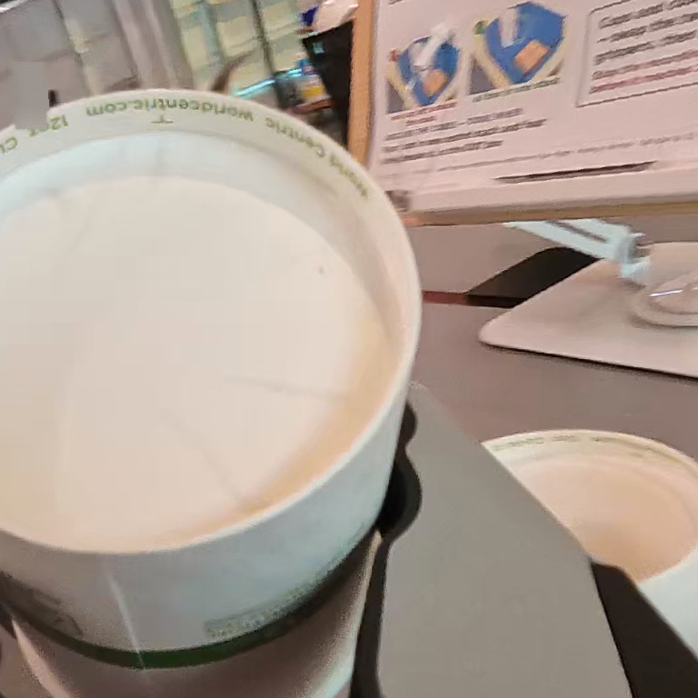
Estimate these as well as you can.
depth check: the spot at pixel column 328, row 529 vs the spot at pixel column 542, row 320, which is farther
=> spot at pixel column 542, row 320
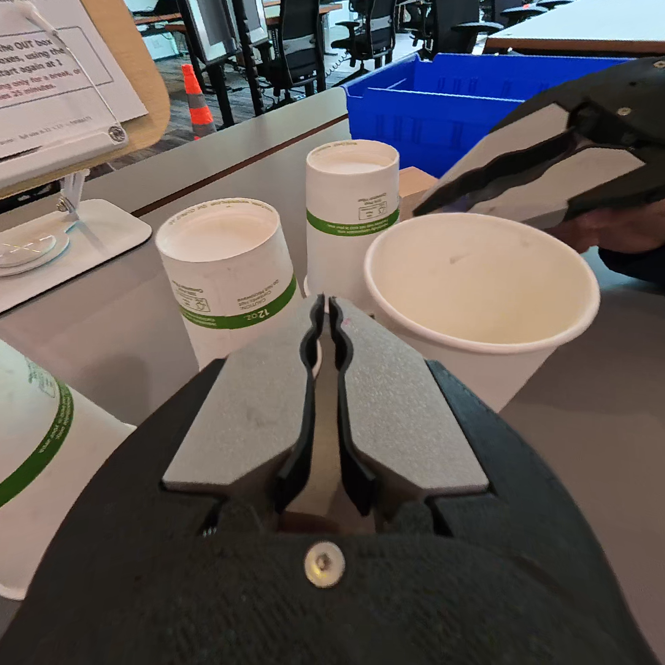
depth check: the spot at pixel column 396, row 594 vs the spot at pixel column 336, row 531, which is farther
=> spot at pixel column 336, row 531
